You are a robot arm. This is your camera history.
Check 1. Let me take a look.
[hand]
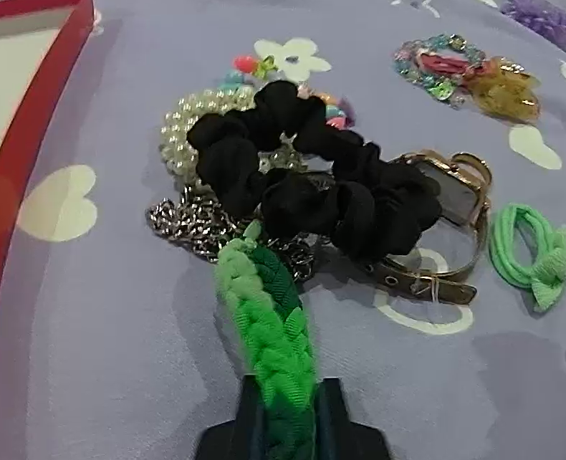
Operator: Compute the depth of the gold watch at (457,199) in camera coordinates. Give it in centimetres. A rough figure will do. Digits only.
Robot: 17
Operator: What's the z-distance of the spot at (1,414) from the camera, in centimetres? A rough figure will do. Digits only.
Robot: 11
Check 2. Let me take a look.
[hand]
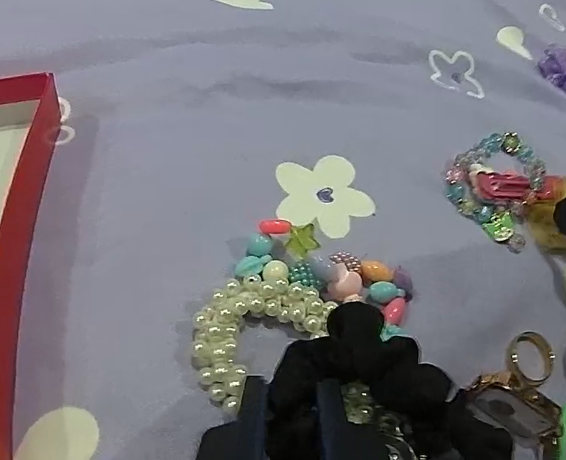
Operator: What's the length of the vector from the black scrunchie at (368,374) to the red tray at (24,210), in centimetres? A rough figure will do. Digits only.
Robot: 14
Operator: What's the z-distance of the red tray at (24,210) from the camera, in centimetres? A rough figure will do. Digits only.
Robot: 15
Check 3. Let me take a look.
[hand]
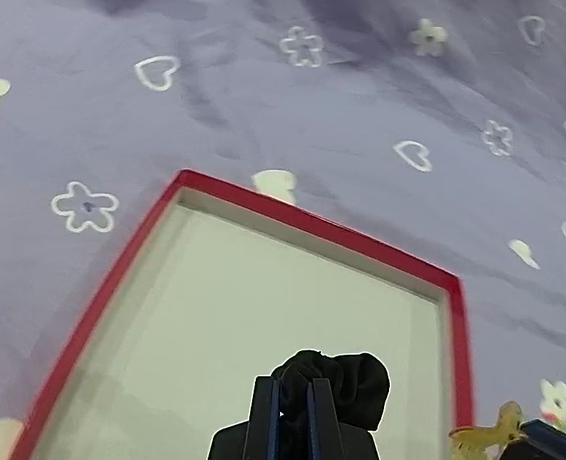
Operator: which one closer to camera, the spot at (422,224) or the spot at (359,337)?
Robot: spot at (359,337)
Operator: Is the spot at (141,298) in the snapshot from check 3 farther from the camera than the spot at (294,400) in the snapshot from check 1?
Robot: yes
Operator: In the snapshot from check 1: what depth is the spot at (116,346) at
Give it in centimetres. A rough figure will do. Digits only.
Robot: 13
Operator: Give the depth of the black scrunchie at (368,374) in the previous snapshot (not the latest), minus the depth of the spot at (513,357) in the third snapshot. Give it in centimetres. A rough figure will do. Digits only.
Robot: -18
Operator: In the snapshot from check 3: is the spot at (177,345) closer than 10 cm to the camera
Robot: no
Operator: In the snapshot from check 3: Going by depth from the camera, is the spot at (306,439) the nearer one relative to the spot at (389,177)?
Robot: yes
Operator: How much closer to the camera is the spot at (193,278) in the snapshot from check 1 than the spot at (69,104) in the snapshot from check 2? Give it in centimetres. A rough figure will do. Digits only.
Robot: 5
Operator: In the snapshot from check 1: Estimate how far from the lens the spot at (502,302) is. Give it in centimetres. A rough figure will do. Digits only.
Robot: 15
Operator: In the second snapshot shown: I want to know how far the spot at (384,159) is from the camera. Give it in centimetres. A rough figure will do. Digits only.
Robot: 21
